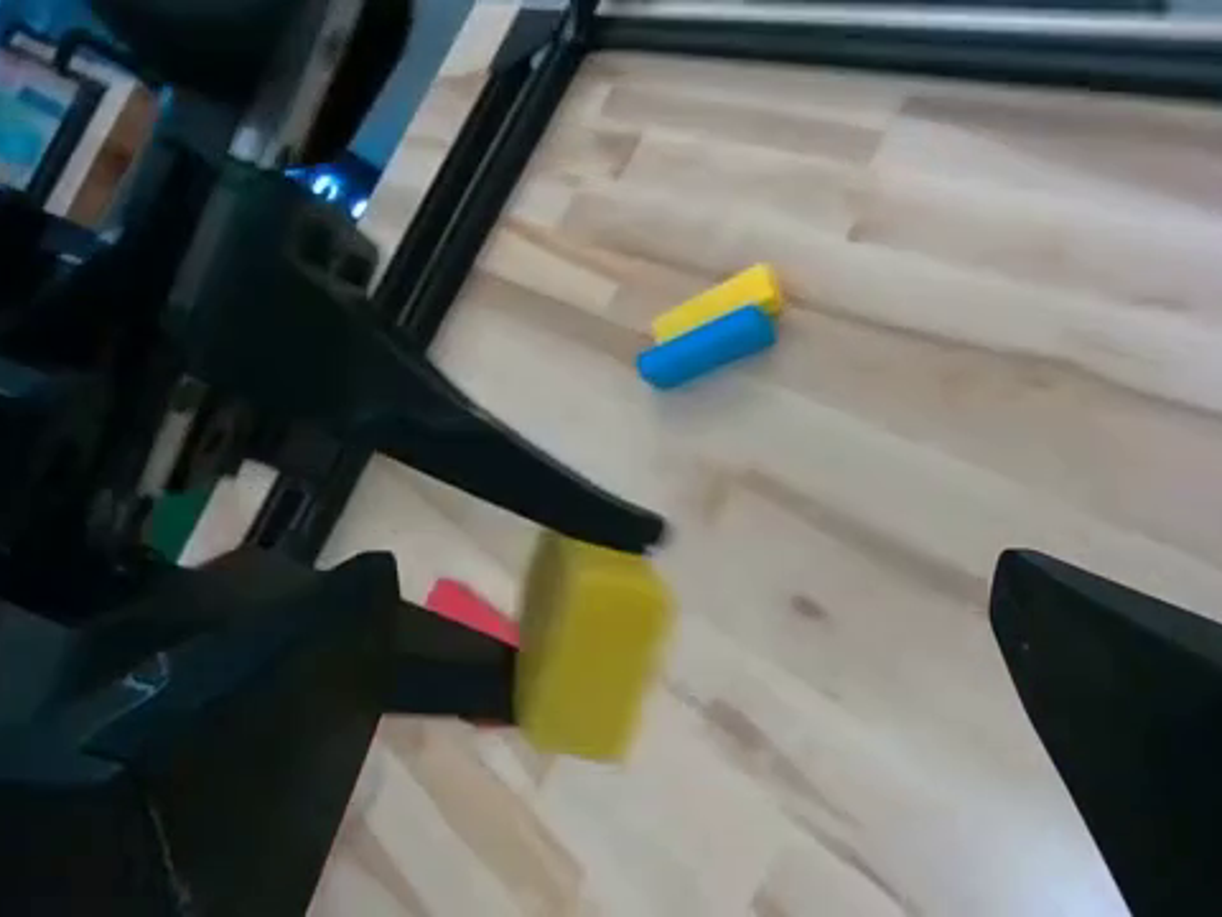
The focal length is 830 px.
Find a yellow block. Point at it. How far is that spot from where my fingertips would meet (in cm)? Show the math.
Where the fingertips would meet: pixel (719, 592), depth ≈ 10.9 cm
Yellow block: pixel (752, 289), depth ≈ 44.8 cm
Ahead = object depth - fingertip depth = 44.8 - 10.9 = 33.9 cm
Right of the fingertips ≈ 5.1 cm
Down from the fingertips ≈ -10.6 cm
Total distance = √(ahead² + right² + down²) = √(33.9² + 5.1² + (-10.6)²) = 35.9 cm
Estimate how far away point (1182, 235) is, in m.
0.35
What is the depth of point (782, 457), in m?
0.43
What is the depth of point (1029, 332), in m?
0.37
